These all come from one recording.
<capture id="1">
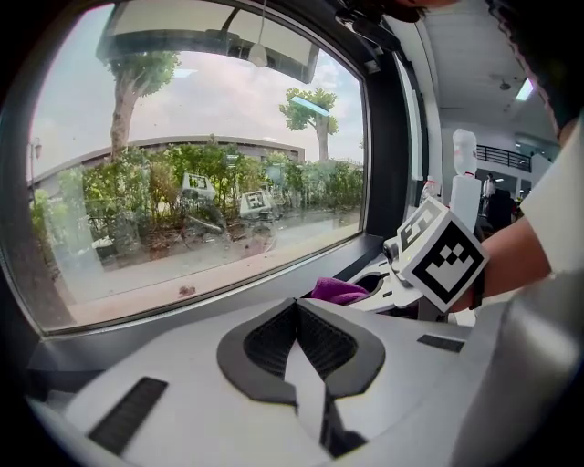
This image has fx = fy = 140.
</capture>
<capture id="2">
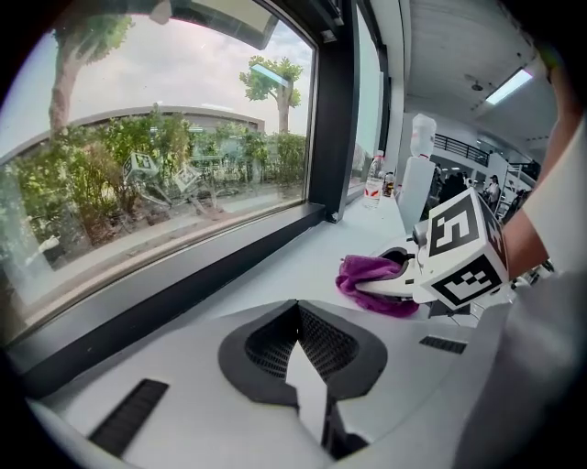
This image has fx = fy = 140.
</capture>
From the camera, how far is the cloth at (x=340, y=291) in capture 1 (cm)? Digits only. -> 16.7
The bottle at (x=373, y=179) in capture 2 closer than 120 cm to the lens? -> Yep
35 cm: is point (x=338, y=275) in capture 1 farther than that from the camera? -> Nope
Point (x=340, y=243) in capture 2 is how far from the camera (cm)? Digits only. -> 34.2
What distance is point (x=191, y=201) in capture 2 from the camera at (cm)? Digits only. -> 20.2
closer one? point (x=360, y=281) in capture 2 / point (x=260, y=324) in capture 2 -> point (x=260, y=324) in capture 2
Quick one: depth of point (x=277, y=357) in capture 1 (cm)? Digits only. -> 7.6
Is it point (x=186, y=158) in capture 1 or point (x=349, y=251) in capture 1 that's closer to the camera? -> point (x=186, y=158) in capture 1
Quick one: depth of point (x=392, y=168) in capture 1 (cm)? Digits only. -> 32.8
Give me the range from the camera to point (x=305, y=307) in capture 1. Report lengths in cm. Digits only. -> 8.9
